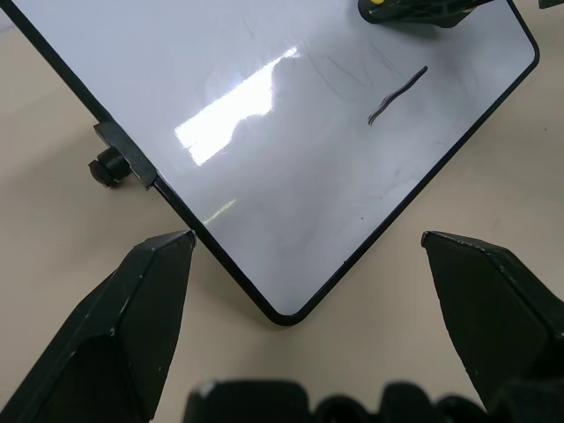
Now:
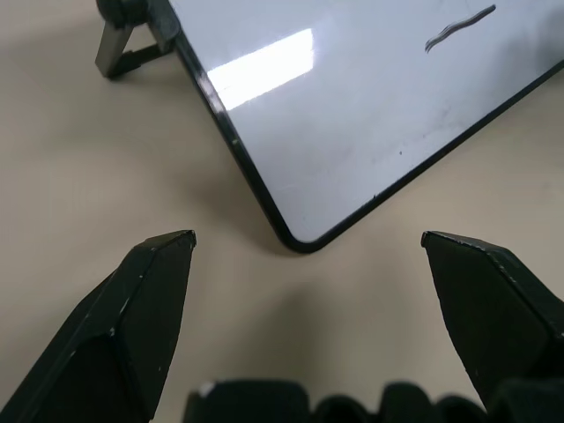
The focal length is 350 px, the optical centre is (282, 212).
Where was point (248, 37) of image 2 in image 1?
[213, 159]
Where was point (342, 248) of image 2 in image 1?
[322, 314]
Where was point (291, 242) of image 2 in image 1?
[276, 318]
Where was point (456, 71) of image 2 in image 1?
[401, 134]
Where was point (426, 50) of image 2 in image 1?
[370, 124]
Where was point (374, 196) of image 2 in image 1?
[344, 261]
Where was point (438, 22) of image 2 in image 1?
[376, 97]
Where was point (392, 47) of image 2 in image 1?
[338, 130]
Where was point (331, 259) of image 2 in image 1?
[314, 325]
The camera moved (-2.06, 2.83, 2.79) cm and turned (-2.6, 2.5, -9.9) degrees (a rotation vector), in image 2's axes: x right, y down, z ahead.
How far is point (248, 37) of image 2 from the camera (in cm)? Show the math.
In image 1: (213, 159)
Lens distortion: small
With the camera's turn undone = (213, 159) rotated by (2.6, -2.5, 9.9) degrees = (208, 129)
Shift in y = 129 − 37 = 92 px
Pixels from centre = 129 − 212 = -83 px
Depth = (focal length × move down − pixels from centre × move ahead) ÷ shift = (350 × 2.83 − (-83) × 2.79) ÷ 92 = (990.5 − (-231.57)) ÷ 92 = 1222.07 ÷ 92 = 13.3 cm
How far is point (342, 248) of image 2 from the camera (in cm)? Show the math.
In image 1: (322, 314)
Lens distortion: small
With the camera's turn undone = (322, 314) rotated by (2.6, -2.5, 9.9) degrees = (290, 301)
Shift in y = 301 − 248 = 53 px
Pixels from centre = 301 − 212 = 89 px
Depth = (focal length × move down − pixels from centre × move ahead) ÷ shift = (350 × 2.83 − 89 × 2.79) ÷ 53 = (990.5 − 248.31) ÷ 53 = 742.19 ÷ 53 = 14.0 cm
